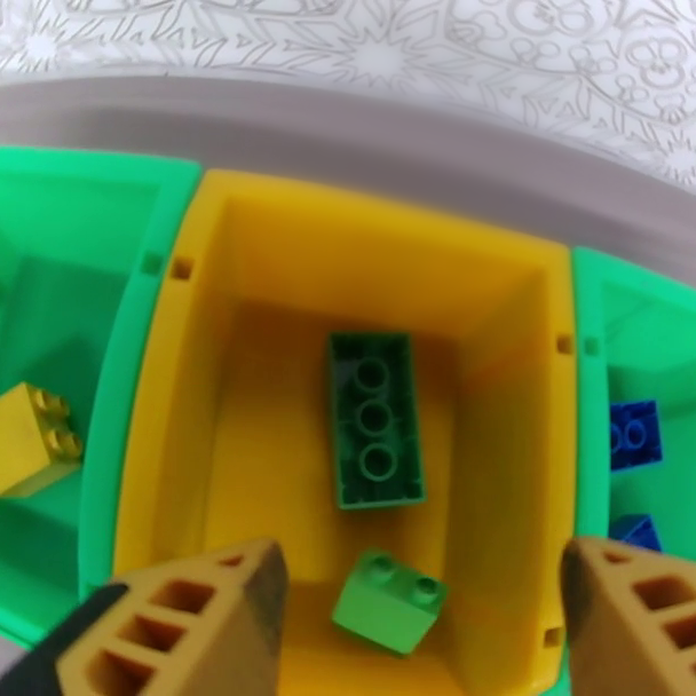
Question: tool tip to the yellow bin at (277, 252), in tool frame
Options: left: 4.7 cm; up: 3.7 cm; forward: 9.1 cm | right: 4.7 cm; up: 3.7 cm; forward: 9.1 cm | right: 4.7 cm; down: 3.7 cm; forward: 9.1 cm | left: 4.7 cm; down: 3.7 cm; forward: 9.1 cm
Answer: left: 4.7 cm; up: 3.7 cm; forward: 9.1 cm

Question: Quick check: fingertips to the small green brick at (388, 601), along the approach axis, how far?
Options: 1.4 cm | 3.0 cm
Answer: 3.0 cm

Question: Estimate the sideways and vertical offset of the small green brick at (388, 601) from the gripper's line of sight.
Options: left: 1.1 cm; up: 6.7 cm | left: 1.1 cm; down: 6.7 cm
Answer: left: 1.1 cm; down: 6.7 cm

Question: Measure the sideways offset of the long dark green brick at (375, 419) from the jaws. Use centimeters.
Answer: left: 1.6 cm

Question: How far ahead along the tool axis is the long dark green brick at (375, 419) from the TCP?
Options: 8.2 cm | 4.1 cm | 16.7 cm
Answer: 8.2 cm

